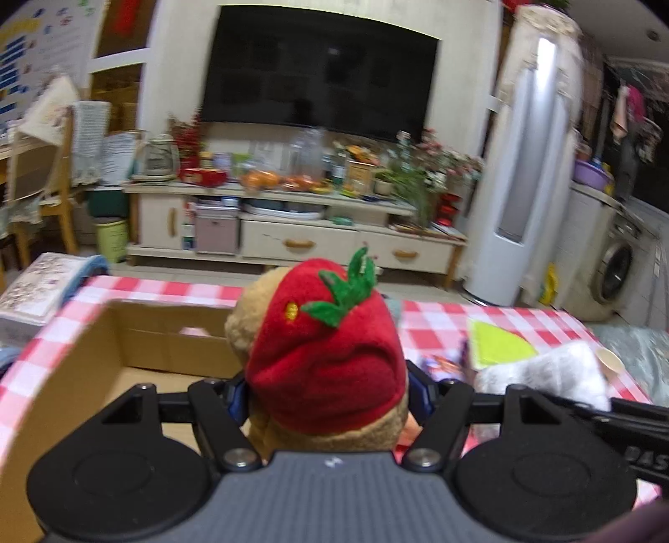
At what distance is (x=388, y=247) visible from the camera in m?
1.459

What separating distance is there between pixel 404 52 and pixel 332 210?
930 mm

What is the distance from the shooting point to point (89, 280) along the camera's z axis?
0.452 meters

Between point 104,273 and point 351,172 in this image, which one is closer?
point 104,273

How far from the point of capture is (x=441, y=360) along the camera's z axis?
39.8 cm

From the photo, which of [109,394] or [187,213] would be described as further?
[187,213]

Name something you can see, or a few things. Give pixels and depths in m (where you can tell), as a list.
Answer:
- paper cup (608, 363)
- TV cabinet (293, 234): 1.349 m
- open cardboard box (167, 346): 0.319 m
- red strawberry hat (330, 351): 0.093 m

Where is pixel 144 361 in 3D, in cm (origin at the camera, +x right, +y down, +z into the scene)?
(-22.5, 7.9, 31.6)

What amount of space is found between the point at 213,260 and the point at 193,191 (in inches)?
13.10

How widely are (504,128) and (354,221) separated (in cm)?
91.0

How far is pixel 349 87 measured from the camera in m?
1.264

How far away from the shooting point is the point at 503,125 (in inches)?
47.25

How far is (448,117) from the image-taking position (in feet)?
4.657

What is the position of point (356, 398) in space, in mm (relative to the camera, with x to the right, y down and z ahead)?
(8, 34, 99)

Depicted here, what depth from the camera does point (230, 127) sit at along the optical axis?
132.9 centimetres

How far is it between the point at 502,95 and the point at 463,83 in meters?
0.272

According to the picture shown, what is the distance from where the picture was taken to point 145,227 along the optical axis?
1.246 meters
